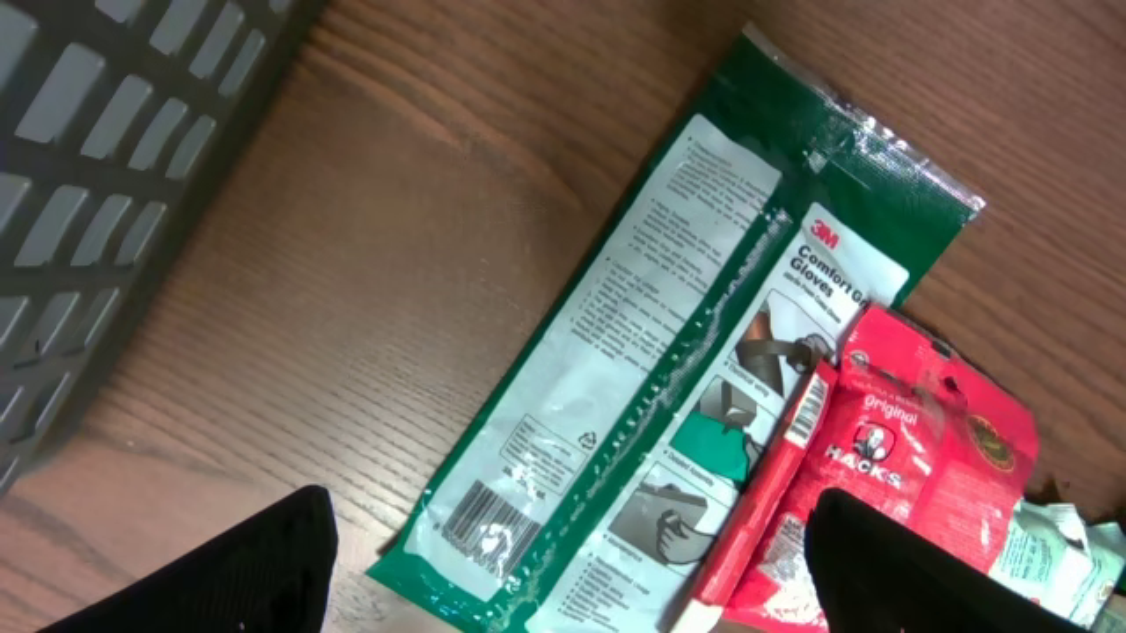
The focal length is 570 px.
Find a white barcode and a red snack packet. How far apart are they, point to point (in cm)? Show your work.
White barcode: pixel (489, 530), depth ≈ 25.8 cm
Red snack packet: pixel (924, 440), depth ≈ 24.8 cm
Offset across the image ≈ 19.6 cm
Depth offset = 25.8 − 24.8 = 1.0 cm
Total distance = √(offset across the image² + depth offset²) = √(19.6² + 1.0²) = 19.6 cm
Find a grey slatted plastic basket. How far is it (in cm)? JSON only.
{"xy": [138, 78], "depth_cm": 16.0}
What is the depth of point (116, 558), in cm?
26.3
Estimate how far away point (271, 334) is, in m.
0.27
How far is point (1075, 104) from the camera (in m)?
0.29
